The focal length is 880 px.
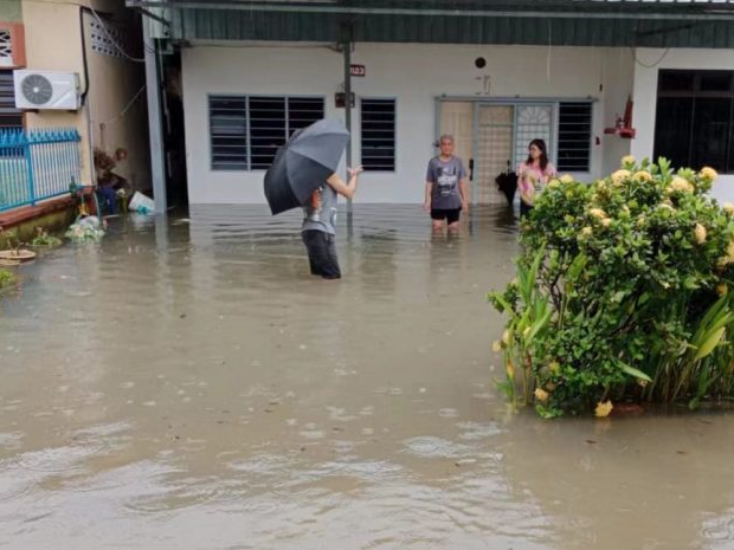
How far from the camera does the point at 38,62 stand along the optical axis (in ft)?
42.3

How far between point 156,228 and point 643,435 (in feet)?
29.2

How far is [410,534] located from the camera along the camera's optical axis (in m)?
3.57

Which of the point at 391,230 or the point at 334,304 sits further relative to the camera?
the point at 391,230

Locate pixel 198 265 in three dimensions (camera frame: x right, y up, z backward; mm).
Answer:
(-1770, 100, -9454)

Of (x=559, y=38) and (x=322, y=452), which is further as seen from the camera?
(x=559, y=38)

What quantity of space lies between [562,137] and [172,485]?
13040 mm

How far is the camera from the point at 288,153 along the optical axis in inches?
322

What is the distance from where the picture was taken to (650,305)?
4642 millimetres

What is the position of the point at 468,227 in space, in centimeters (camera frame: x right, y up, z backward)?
(144, 67, -1252)

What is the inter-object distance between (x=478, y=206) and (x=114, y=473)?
1182cm

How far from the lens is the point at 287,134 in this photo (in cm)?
1523

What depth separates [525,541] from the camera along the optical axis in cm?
351

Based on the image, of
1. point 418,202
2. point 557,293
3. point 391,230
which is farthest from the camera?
point 418,202

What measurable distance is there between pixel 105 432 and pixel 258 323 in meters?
2.34

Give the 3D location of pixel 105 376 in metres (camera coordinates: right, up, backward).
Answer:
(-1.62, -0.63, -5.64)

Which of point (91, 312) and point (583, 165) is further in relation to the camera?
point (583, 165)

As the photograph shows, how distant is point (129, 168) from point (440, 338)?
10351 mm

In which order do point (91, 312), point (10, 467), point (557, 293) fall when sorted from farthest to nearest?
point (91, 312) → point (557, 293) → point (10, 467)

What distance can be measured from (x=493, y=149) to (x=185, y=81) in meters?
5.43

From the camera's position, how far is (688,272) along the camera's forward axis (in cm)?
452

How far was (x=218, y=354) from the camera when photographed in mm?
6106

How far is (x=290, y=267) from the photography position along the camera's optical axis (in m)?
9.26
